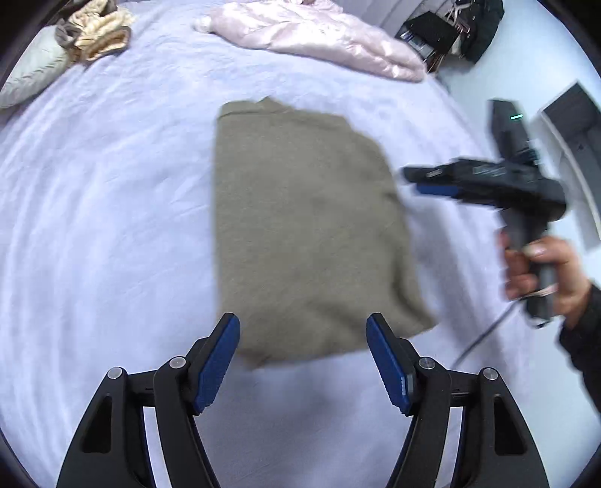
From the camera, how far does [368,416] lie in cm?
21.3

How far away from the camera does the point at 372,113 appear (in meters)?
0.367

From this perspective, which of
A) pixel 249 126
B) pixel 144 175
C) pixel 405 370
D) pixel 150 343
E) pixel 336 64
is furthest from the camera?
pixel 336 64

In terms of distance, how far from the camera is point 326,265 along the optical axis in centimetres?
25.1

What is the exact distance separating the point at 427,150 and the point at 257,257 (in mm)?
420

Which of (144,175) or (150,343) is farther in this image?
(144,175)

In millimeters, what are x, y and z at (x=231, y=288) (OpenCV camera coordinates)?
(-64, 30, 217)

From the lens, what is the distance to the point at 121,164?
0.695 feet

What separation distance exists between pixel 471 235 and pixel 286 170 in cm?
34.7

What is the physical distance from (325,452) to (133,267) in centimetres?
28.2

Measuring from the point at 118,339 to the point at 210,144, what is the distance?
249mm

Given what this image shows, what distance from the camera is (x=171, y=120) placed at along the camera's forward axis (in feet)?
0.816

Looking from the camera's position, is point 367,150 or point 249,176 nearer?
point 249,176

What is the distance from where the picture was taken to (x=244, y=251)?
0.230m

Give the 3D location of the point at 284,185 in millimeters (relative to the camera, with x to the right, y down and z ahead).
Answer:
(-16, -84, 265)

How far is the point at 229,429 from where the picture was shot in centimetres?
17.2

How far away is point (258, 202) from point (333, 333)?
0.532ft

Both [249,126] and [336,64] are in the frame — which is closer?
[249,126]

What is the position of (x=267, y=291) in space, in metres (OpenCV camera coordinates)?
(-0.030, 0.033, 0.226)

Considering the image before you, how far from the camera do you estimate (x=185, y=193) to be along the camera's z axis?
0.228 meters

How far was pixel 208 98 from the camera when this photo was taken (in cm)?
27.7

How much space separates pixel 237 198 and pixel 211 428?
243 millimetres

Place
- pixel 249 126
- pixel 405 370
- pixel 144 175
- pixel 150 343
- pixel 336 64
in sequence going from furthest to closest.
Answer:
pixel 336 64 > pixel 249 126 > pixel 144 175 > pixel 150 343 > pixel 405 370
